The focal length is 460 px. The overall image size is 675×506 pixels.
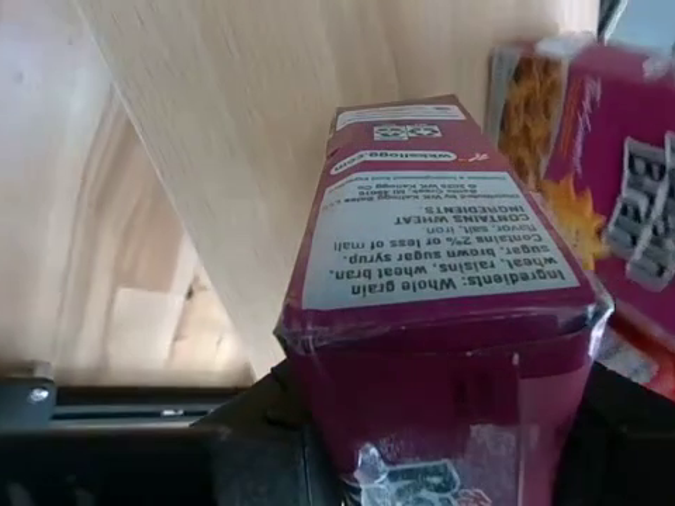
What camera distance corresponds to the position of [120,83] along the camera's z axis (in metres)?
0.145

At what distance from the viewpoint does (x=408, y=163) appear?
0.091 meters

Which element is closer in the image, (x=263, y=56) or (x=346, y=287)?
(x=346, y=287)

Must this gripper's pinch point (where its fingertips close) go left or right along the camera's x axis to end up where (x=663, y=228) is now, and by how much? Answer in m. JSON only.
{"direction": "right", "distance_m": 0.074}

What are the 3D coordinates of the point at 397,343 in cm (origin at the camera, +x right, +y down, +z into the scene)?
(0.7, 1.1, 5.5)

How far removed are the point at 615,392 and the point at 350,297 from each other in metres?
0.042

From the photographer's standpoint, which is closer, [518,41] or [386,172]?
[386,172]

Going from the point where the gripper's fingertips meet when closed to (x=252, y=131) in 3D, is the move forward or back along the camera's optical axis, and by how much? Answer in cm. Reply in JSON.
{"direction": "forward", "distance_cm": 5.8}

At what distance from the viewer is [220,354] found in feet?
1.279

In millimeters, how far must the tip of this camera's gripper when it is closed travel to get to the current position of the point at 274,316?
110

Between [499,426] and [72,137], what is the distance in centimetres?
29.6

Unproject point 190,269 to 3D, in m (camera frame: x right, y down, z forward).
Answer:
(-0.105, 0.012, 0.345)

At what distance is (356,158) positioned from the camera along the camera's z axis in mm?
96

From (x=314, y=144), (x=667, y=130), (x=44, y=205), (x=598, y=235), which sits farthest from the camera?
(x=44, y=205)

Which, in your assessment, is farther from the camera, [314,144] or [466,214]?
[314,144]

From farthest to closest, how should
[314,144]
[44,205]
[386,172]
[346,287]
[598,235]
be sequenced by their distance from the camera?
1. [44,205]
2. [314,144]
3. [598,235]
4. [386,172]
5. [346,287]

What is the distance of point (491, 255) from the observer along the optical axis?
6.3 cm

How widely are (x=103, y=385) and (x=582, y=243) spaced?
35.5 centimetres

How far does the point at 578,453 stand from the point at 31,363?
37.2cm

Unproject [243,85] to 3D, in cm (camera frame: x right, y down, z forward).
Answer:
(-3.1, -5.6, 15.7)

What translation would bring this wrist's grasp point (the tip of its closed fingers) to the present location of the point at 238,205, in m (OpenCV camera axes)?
(-0.059, -0.036, 0.069)

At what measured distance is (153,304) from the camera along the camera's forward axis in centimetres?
35.0

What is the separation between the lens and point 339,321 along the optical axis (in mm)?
56

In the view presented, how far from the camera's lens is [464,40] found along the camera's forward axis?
175 mm

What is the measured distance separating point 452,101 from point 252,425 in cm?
11.2

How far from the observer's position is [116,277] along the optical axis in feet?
1.086

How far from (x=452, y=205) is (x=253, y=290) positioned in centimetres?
13.4
